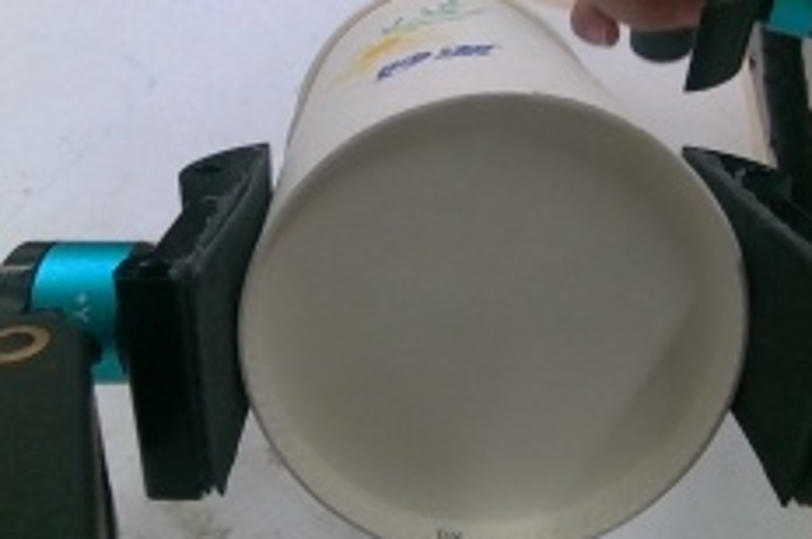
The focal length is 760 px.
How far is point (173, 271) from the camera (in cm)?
7.1
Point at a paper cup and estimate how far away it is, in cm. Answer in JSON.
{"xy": [495, 295], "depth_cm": 7.9}
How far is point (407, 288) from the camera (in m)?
0.079
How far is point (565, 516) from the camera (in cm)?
8.5
